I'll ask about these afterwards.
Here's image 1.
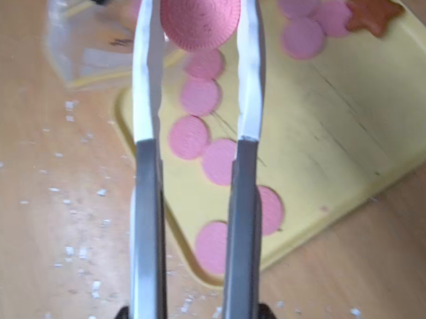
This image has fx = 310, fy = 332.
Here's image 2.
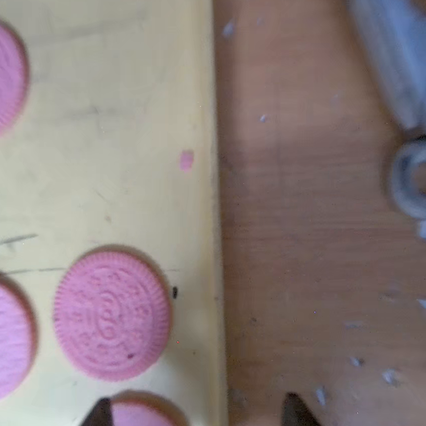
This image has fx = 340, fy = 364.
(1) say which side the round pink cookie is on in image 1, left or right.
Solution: right
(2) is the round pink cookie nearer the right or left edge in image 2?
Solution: left
